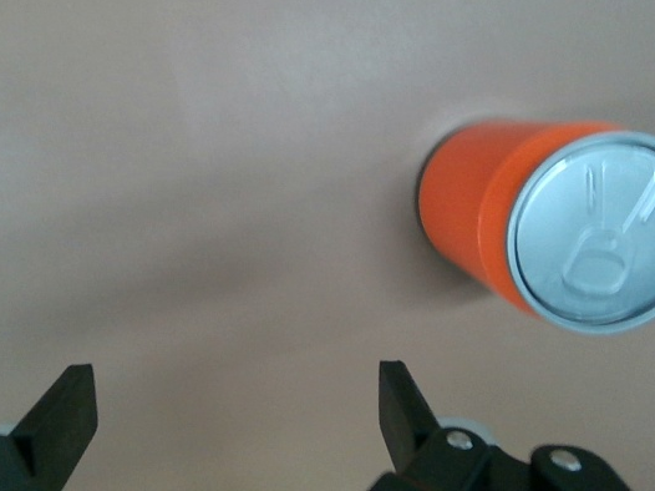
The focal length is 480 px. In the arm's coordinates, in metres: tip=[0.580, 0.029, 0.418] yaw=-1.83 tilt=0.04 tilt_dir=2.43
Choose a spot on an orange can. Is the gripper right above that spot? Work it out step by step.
Orange can: pixel (547, 211)
Spot straight below the gripper: (262, 191)
Error right in the picture ≈ 0.231 m
Error up in the picture ≈ 0.011 m (measured parallel to the ground, though from here the point appears below the landing spot)
Picture right, in the arm's axes = (cos(yaw), sin(yaw)) = (cos(-1.83), sin(-1.83)) = (-0.256, -0.967)
Picture up, in the arm's axes = (-sin(yaw), cos(yaw)) = (0.967, -0.256)
Move = error right × picture right + error up × picture up = 0.231 × (-0.256, -0.967) + 0.011 × (0.967, -0.256) = (-0.048, -0.226) m
Target = tip + move = (0.580, 0.029) + (-0.048, -0.226) = (0.532, -0.197) m
Distance to move = √((-0.048)² + (-0.226)²) = 0.231 m
Lined up (within 0.02 m)? 0.231 ≥ 0.02, so no
